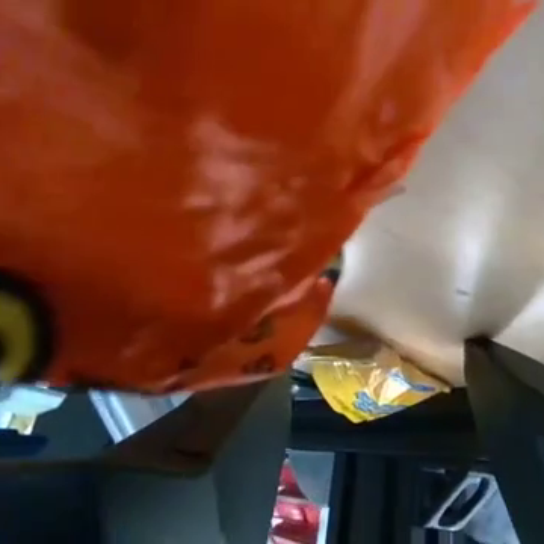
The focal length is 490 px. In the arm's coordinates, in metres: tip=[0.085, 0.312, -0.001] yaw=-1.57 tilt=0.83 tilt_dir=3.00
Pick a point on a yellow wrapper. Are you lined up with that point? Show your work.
Yellow wrapper: at (372, 386)
Going straight down, the gripper lands at: (393, 356)
Offset right in the image ≈ -0.003 m
Offset up in the image ≈ -0.008 m
Image right, in the arm's axes = (cos(yaw), sin(yaw)) = (cos(-1.57), sin(-1.57)) = (0.001, -1.000)
Image up, in the arm's axes = (-sin(yaw), cos(yaw)) = (1.000, 0.001)
Move = offset right × image right + offset up × image up = -0.003 × (0.001, -1.000) + (-0.008) × (1.000, 0.001) = (-0.008, 0.003) m
Target = tip + move = (0.085, 0.312) + (-0.008, 0.003) = (0.077, 0.315) m
Length of the move = √((-0.008)² + 0.003²) = 0.009 m
Lined up (within 0.02 m)? 0.009 < 0.02, so yes
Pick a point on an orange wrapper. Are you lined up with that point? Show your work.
Orange wrapper: at (154, 182)
Going straight down, the gripper lands at: (393, 356)
Offset right in the image ≈ -0.026 m
Offset up in the image ≈ 0.073 m
Image right, in the arm's axes = (cos(yaw), sin(yaw)) = (cos(-1.57), sin(-1.57)) = (0.001, -1.000)
Image up, in the arm's axes = (-sin(yaw), cos(yaw)) = (1.000, 0.001)
Move = offset right × image right + offset up × image up = -0.026 × (0.001, -1.000) + 0.073 × (1.000, 0.001) = (0.073, 0.026) m
Target = tip + move = (0.085, 0.312) + (0.073, 0.026) = (0.158, 0.338) m
Length of the move = √(0.073² + 0.026²) = 0.077 m
Lined up (within 0.02 m)? 0.077 ≥ 0.02, so no
